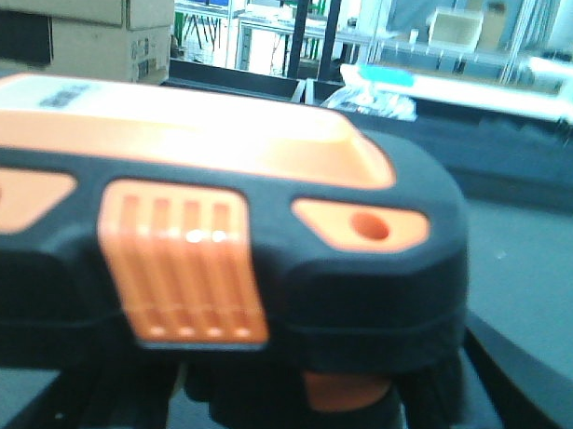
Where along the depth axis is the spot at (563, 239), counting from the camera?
639 millimeters

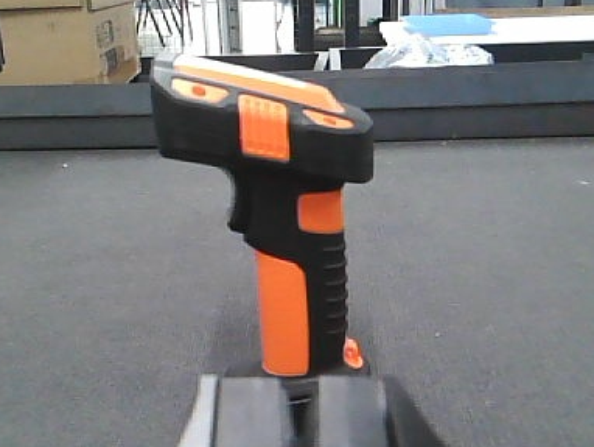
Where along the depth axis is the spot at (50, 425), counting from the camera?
410 millimeters

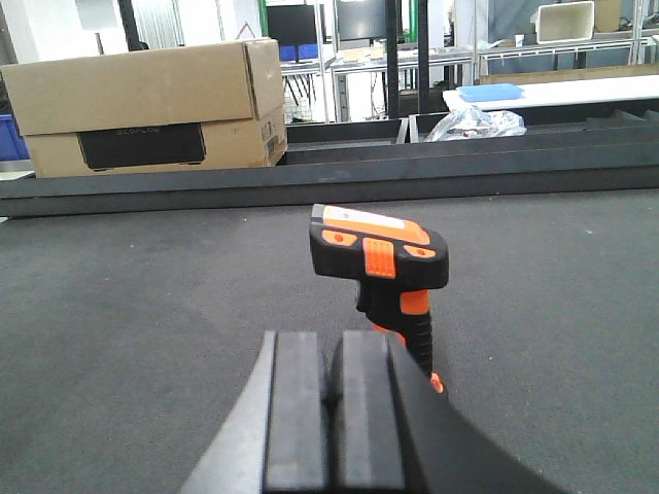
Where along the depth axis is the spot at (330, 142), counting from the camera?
1855 millimeters

